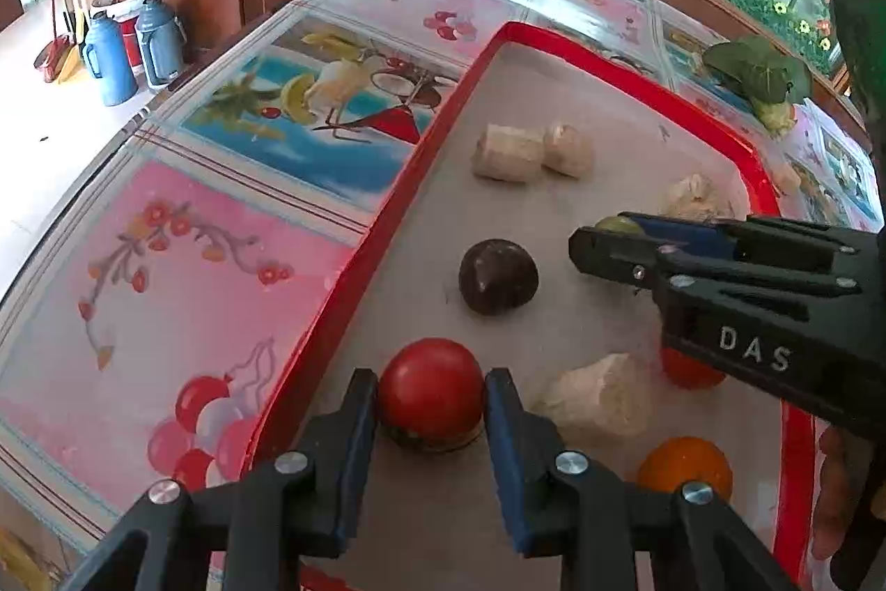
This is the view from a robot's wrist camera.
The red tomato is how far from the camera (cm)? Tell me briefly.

Somewhere near 10.8 cm.

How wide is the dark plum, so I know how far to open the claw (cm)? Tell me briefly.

2.8 cm

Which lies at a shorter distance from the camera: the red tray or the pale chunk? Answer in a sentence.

That's the pale chunk.

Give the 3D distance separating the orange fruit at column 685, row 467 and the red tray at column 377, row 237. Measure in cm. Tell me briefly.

approx 12.4 cm

